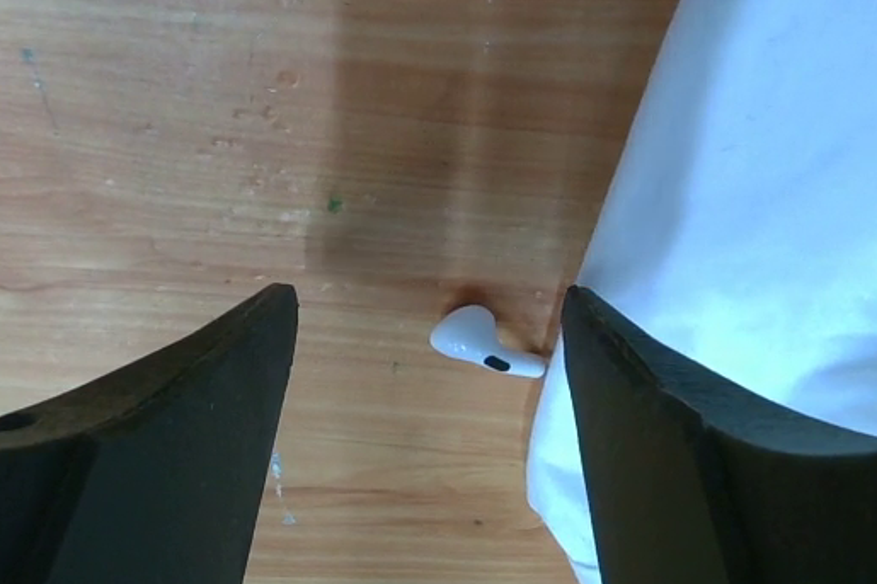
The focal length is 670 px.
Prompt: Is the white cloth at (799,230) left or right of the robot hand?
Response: Right

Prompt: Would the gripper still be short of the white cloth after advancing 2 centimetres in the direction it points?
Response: No

